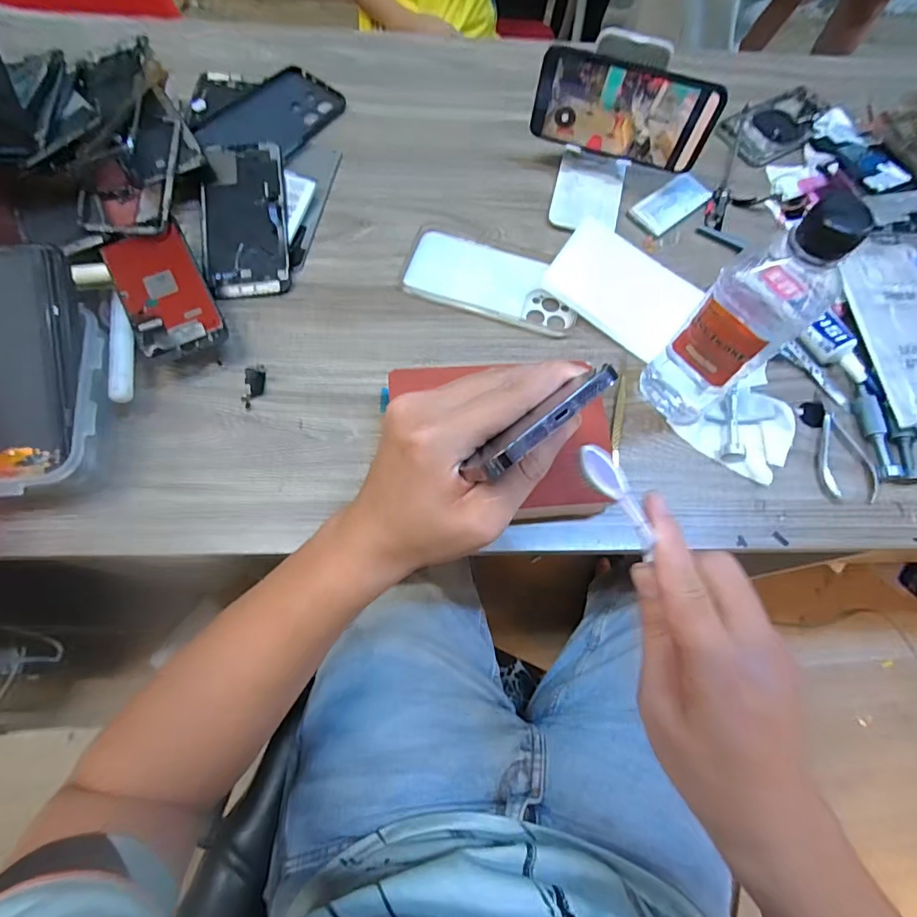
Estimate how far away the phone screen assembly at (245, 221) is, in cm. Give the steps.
Edges: (241, 147), (248, 298)
Real size ≈ 13.6 cm
Size in pixels = √((248 - 241)² + (298 - 147)²) = 151 px
Focal length ≈ 500 px
Depth = focal length · real size / size in pixels = 500 · 13.6 / 151 = 45.0 cm
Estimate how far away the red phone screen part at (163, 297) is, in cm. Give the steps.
Edges: (139, 236), (188, 351)
Real size ≈ 9.9 cm
Size in pixels = √((188 - 139)² + (351 - 236)²) = 125 px
Depth = focal length · real size / size in pixels = 500 · 9.9 / 125 = 39.6 cm
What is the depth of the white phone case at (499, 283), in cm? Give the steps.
Edges: (405, 267), (576, 316)
Real size ≈ 16.1 cm
Size in pixels = √((576 - 405)² + (316 - 267)²) = 178 px
Depth = focal length · real size / size in pixels = 500 · 16.1 / 178 = 45.2 cm
